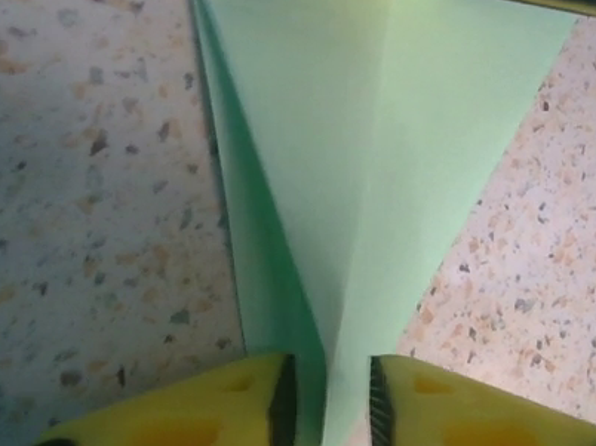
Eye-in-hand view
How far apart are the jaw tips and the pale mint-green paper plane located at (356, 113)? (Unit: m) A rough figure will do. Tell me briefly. About 0.04 meters straight-line.
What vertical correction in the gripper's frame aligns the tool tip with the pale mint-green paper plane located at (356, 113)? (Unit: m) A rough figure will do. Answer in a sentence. You'd move 0.04 meters up.
